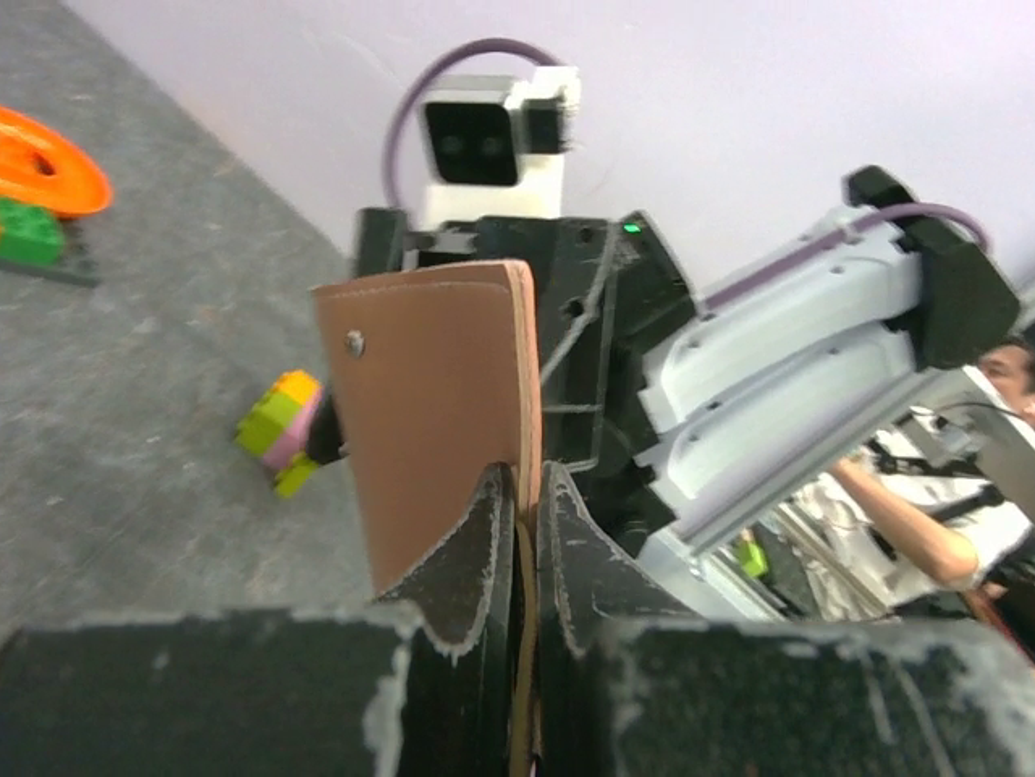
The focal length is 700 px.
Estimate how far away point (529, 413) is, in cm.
12.9
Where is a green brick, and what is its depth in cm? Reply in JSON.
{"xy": [28, 243], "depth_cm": 39.5}
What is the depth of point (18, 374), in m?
0.363
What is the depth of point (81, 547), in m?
0.325
